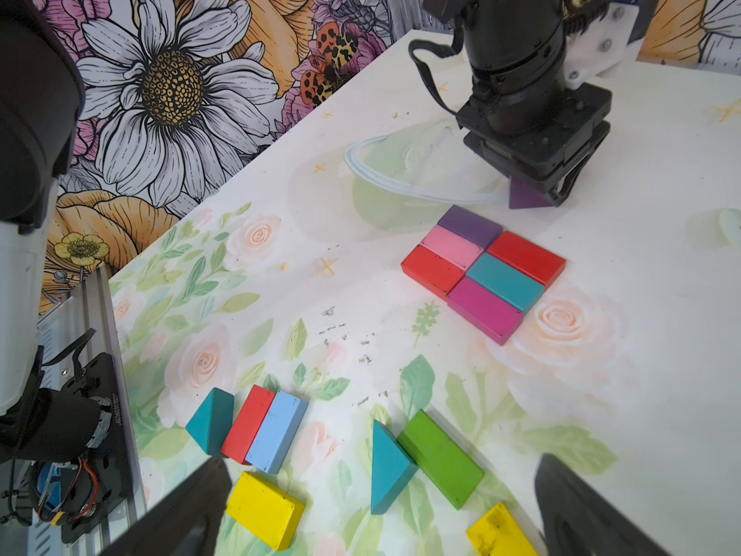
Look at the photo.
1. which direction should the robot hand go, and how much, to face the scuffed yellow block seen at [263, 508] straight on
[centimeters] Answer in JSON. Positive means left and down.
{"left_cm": 9.3, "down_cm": 16.4}
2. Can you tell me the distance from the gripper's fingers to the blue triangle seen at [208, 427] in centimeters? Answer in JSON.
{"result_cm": 25.0}
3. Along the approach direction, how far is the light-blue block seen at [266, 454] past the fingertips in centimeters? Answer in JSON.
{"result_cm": 11.5}
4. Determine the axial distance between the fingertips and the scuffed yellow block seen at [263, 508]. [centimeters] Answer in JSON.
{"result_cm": 8.4}
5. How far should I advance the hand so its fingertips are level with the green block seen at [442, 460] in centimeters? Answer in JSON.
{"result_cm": 8.6}
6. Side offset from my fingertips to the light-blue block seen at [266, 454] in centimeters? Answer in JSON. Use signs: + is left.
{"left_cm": 9.8}
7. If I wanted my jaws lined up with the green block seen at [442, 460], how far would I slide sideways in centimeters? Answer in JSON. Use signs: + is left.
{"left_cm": -4.3}
